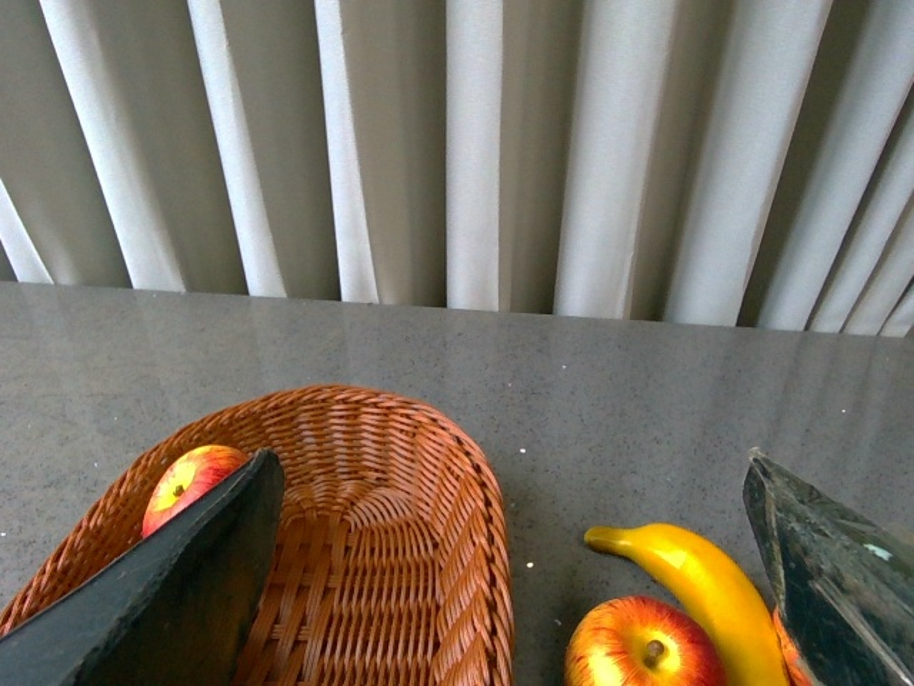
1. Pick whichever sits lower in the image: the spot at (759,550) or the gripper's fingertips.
The spot at (759,550)
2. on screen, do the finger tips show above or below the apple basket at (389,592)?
Above
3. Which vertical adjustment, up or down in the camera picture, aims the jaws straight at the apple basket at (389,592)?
down
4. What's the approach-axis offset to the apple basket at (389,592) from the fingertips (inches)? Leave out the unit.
5.5
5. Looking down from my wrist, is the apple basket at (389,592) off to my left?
Yes
